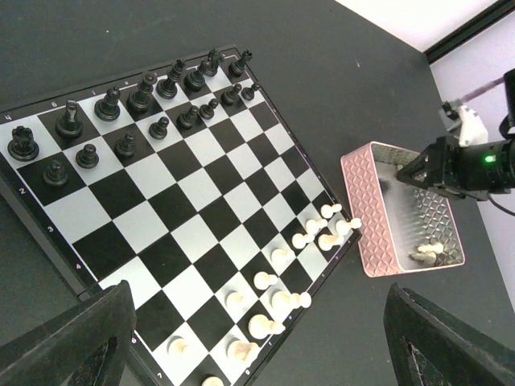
The lateral move that lines the hand up with the board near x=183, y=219 is 2.7 inches left.
If you compare the white chessman near x=261, y=327 and the pink tray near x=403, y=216, the one nearest the gripper jaws is the white chessman.
In the gripper's forward direction, the gap from the tips to the board measures 6.3 inches.
Looking down the gripper's axis, the fingertips are behind the white pawn near x=263, y=281 by 6.0 inches.
